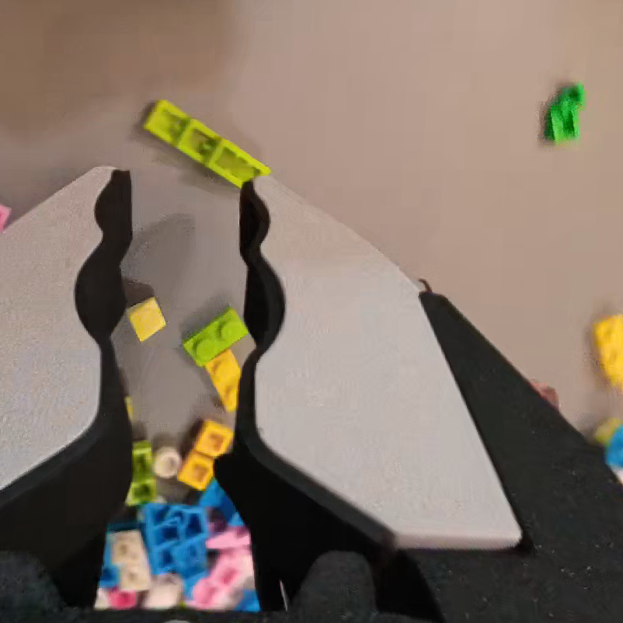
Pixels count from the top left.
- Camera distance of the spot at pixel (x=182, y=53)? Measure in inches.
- Roughly 5.6 in.
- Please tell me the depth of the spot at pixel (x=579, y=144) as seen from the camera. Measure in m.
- I'd say 0.191 m.
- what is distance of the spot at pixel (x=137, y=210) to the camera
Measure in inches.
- Around 5.9 in.
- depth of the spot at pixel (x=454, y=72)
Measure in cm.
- Maybe 17.0 cm.
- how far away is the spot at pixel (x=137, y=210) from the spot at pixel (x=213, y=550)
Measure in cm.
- ~9.8 cm
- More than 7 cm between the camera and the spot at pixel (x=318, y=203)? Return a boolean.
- true
